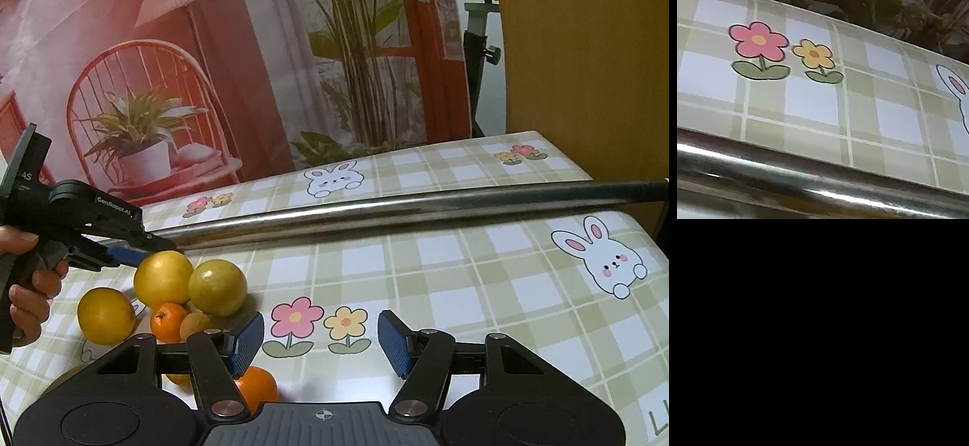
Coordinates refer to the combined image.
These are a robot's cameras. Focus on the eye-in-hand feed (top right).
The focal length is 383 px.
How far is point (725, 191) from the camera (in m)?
0.146
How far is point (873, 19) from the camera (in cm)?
48.3
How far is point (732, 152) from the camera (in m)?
0.146
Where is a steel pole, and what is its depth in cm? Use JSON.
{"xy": [757, 162], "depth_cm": 14.8}
